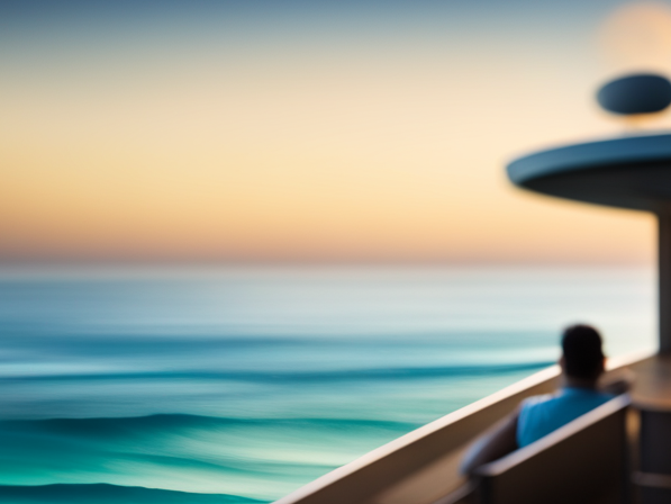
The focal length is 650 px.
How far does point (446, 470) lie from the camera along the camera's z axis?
3245mm

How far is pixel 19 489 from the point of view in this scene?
12380mm

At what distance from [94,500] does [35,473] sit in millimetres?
2329

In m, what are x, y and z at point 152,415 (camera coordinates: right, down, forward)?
(-4.80, 4.29, 17.19)

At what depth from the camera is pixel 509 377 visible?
2315cm

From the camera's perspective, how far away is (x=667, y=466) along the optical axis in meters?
1.99

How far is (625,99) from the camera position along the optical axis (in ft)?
14.6

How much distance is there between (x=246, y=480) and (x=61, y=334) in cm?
2547

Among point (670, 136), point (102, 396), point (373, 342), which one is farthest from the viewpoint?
point (373, 342)

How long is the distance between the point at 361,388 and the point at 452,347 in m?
12.5

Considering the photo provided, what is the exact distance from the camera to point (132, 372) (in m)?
27.2

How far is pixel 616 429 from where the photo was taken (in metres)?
1.81

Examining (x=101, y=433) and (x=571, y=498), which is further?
(x=101, y=433)

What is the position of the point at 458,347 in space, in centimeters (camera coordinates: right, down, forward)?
(623, 484, 3324)

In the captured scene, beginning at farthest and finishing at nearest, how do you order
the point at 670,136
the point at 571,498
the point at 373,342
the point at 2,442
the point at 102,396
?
1. the point at 373,342
2. the point at 102,396
3. the point at 2,442
4. the point at 670,136
5. the point at 571,498

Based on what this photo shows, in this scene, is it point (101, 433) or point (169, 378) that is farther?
point (169, 378)

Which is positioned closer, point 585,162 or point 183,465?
point 585,162

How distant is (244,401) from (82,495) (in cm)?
928

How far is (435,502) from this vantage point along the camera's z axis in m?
1.31

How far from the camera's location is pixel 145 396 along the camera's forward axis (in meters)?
21.2

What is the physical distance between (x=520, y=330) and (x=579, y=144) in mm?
35852

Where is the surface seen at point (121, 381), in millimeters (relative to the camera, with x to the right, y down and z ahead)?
(-8048, 4896, 24705)

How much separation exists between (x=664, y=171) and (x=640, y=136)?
0.54 metres
